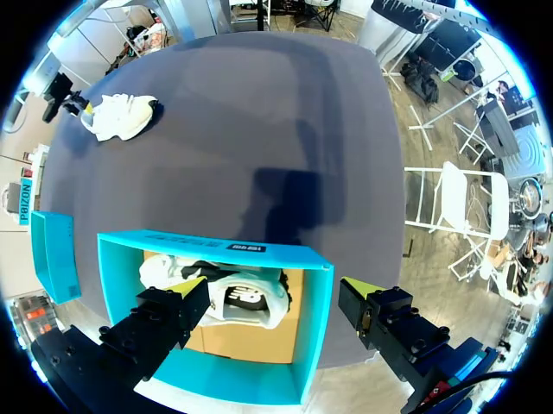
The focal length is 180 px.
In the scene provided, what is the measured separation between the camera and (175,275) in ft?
0.847

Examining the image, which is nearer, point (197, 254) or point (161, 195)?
point (197, 254)

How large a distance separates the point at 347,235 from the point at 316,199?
9.7cm

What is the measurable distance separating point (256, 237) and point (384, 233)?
0.902ft

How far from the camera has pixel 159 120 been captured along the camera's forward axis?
0.350 meters

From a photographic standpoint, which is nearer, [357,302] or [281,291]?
[357,302]

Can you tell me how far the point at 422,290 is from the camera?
1.120m

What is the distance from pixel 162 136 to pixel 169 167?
90mm

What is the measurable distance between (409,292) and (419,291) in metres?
0.143

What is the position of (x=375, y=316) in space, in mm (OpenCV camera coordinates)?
(45, 48, 63)

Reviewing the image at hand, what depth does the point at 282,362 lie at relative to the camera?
31.9 cm

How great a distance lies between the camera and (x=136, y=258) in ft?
1.009

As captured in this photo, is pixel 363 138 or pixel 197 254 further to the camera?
pixel 363 138

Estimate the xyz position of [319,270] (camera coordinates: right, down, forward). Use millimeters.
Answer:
(62, 83, 243)

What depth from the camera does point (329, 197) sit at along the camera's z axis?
347mm

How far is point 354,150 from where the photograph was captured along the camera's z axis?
0.353 meters

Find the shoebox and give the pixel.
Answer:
[217,379]

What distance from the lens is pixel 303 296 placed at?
0.329 metres
